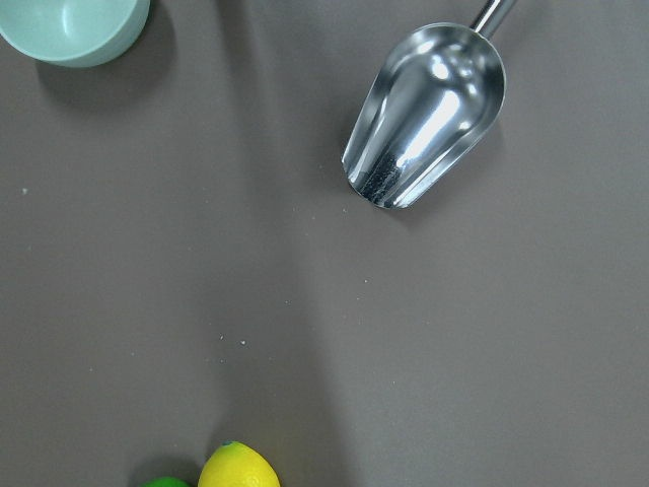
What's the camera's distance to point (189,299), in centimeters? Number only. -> 41.2
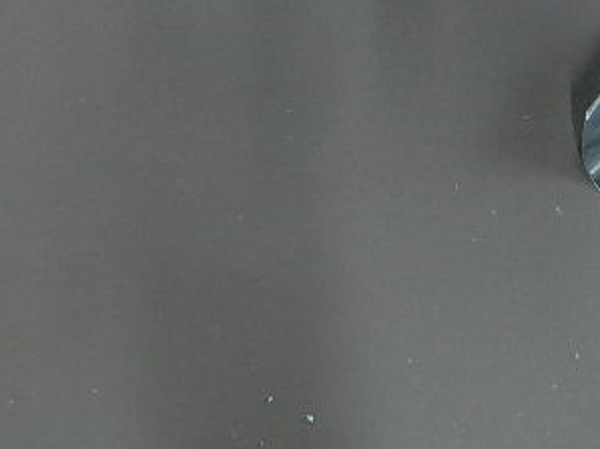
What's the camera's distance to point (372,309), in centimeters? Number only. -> 42.7
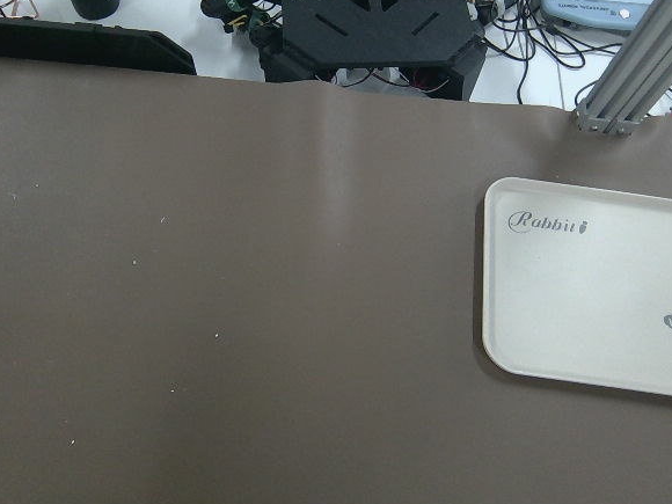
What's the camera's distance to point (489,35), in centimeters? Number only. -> 86.0
